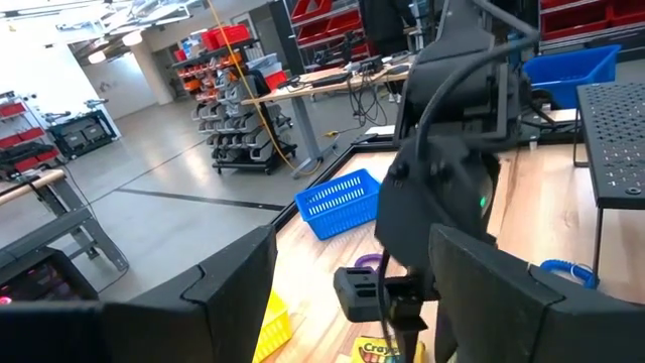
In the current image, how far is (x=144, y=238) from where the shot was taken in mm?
2809

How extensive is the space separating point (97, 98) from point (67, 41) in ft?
2.888

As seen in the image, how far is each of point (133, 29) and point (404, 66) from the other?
498.1 cm

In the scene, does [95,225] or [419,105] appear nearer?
[419,105]

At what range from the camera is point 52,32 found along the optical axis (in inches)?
191.27

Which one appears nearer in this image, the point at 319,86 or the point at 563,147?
the point at 563,147

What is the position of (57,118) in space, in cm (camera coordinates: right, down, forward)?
(-418.8, -103.4, 505.7)

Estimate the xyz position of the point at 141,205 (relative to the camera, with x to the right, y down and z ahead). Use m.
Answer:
(-2.012, 0.227, 3.555)

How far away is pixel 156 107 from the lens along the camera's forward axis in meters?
5.658

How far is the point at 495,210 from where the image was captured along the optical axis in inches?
20.26

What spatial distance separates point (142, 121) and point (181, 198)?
3113 mm

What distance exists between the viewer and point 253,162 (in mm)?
3324

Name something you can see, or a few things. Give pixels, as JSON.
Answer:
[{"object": "crayon box", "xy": [382, 352]}]

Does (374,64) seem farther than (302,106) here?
No

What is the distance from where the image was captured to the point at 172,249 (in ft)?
8.207

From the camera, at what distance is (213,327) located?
61 millimetres

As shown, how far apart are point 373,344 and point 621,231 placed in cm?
34.4

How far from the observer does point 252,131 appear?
3.117m
